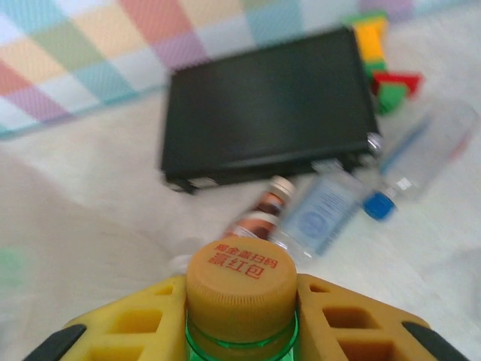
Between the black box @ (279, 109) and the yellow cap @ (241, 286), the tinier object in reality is the yellow cap.
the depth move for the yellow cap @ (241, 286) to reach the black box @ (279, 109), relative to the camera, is farther
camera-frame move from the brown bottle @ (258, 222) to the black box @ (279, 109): 0.032 m to the right, 0.146 m up and 0.034 m forward
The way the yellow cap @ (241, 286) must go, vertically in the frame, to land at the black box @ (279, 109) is up.
